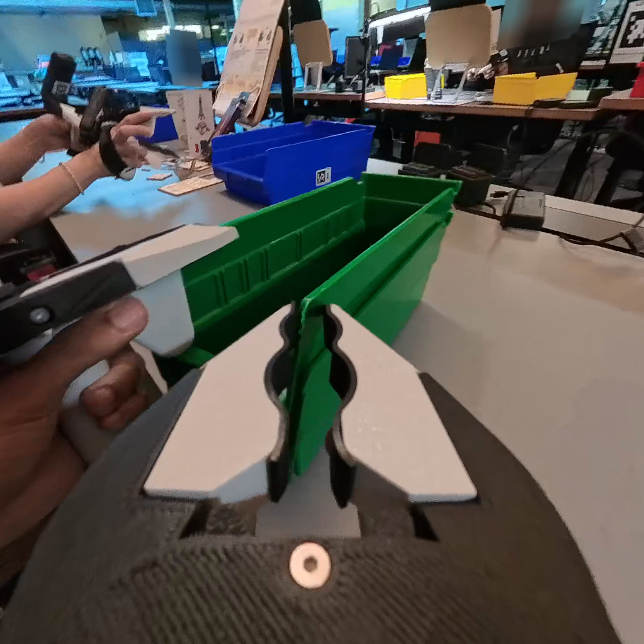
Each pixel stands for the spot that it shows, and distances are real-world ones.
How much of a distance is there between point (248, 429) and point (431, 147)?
72.8 centimetres

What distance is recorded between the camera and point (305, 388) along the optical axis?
16.0 cm

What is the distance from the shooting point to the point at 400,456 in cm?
7.0

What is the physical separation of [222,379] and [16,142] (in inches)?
38.82

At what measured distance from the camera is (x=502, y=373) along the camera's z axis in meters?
0.308

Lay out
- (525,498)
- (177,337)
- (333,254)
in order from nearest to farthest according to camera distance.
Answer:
(525,498), (177,337), (333,254)

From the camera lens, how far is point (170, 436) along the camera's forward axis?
72 millimetres

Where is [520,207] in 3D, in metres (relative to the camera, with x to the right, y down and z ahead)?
(0.327, -0.186, 0.571)

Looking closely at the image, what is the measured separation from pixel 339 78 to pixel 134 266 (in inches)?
126.04

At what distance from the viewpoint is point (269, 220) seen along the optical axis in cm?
25.2

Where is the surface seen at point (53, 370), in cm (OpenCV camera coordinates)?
(-11.5, 2.1, 13.8)

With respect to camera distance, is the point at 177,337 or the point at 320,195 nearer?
the point at 177,337

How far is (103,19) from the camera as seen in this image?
16.140 feet

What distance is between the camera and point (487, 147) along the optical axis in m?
0.625

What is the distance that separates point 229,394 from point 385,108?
2.275 meters

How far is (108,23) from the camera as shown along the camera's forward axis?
4.958 m

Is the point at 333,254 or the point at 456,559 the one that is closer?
the point at 456,559

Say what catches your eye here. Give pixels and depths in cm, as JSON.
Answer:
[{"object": "blue bin", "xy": [293, 160], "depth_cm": 63.3}, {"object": "grey table", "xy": [539, 346], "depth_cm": 33.5}, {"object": "cabled adapter", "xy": [523, 208], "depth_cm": 56.5}]
